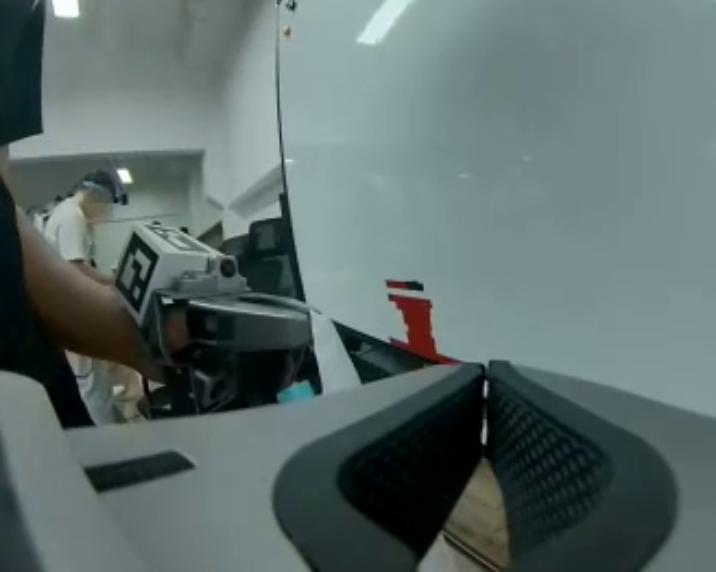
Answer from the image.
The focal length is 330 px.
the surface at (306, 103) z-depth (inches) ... 26.4
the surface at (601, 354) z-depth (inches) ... 8.5
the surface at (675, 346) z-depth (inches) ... 6.3
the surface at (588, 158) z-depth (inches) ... 7.0
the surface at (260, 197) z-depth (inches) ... 118.8
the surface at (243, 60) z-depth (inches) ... 104.8
